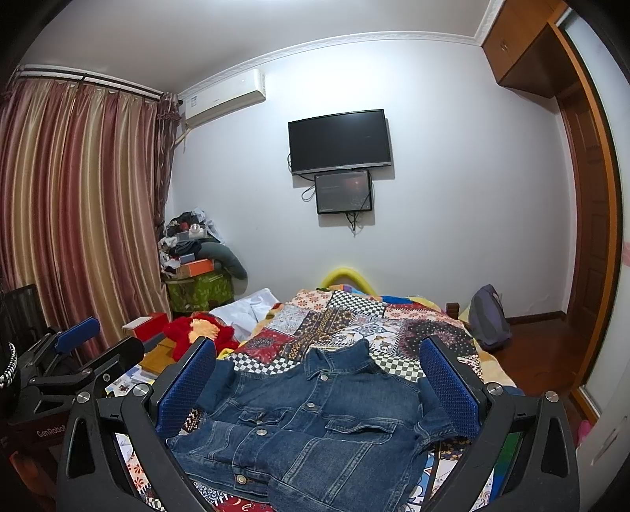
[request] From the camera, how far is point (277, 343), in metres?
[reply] It's about 0.761 m away.
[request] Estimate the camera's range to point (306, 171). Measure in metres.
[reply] Approximately 1.696 m.
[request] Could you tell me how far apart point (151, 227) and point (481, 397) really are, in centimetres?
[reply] They're about 224.3 cm apart.
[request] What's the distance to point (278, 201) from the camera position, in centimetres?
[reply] That's 186.4 cm.
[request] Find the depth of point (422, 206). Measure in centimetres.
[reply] Somewhere near 158.5 cm.
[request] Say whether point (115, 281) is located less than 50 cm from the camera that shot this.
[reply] No.
